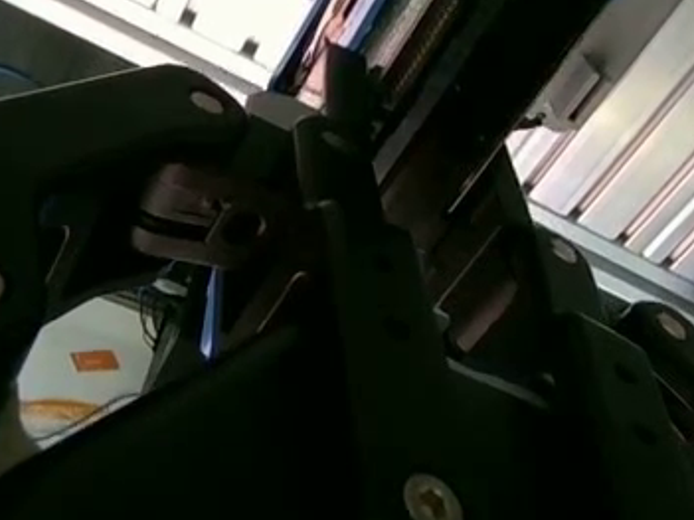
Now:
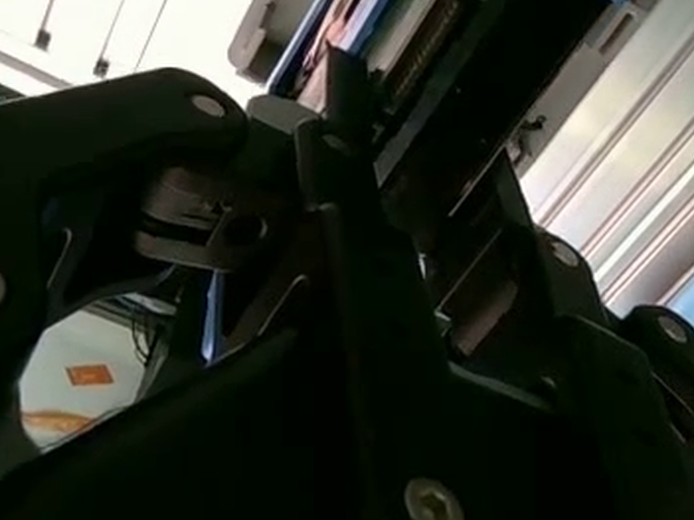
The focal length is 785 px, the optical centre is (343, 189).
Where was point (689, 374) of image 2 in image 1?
on the gripper
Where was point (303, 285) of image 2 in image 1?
on the gripper
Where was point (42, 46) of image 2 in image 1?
out of view
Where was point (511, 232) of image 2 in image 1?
on the gripper
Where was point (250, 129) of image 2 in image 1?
on the gripper
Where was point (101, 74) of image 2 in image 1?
out of view
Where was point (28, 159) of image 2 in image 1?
on the gripper
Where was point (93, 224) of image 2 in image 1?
on the gripper
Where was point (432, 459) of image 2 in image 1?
on the gripper
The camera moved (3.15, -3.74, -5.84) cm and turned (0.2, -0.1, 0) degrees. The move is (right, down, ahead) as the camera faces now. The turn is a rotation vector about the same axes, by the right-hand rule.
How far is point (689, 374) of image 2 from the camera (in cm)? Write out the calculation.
In image 1: it moves with the camera, so can't triangulate
Depth by eye ≈ 11.2 cm
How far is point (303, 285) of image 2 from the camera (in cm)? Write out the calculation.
In image 1: it moves with the camera, so can't triangulate
Depth by eye ≈ 9.5 cm
